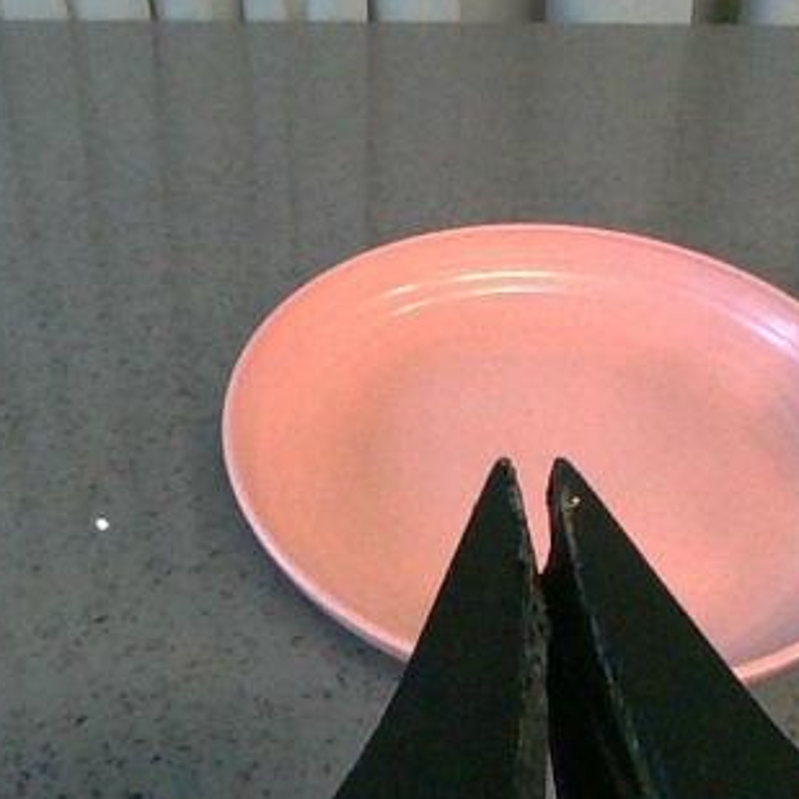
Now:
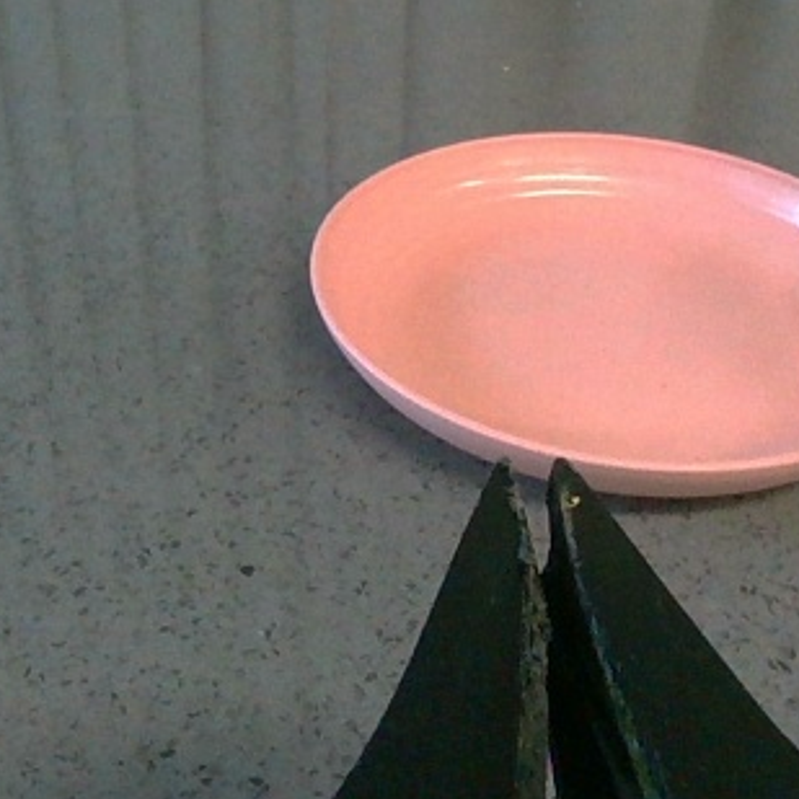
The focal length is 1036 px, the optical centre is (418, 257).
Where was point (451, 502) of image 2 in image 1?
[366, 702]
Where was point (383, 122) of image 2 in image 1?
[331, 190]
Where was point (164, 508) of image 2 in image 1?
[50, 715]
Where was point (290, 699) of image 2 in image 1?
out of view
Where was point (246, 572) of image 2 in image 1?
out of view
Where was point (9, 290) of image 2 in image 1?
out of view
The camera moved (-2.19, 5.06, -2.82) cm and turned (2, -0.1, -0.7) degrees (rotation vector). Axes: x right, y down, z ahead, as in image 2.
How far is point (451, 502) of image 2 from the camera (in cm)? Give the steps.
Match in image 1: (366, 702)
Lens distortion: small
Corrected for the turn = (366, 702) rotated by (-2, 0.1, 0.7) degrees = (361, 745)
Shift in y = 745 - 502 = 243 px
Pixels from centre = 745 - 257 = 488 px
Depth = (focal length * move down - pixels from centre * move ahead) / shift = (1036 * 5.06 - 488 * (-2.82)) / 243 = (5242.16 - (-1376.16)) / 243 = 6618.32 / 243 = 27.2 cm
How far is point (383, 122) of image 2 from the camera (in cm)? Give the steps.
Match in image 1: (331, 190)
Lens distortion: small
Corrected for the turn = (331, 190) rotated by (-2, 0.1, 0.7) degrees = (334, 225)
Shift in y = 225 - 122 = 103 px
Pixels from centre = 225 - 257 = -32 px
Depth = (focal length * move down - pixels from centre * move ahead) / shift = (1036 * 5.06 - (-32) * (-2.82)) / 103 = (5242.16 - 90.24) / 103 = 5151.92 / 103 = 50.0 cm
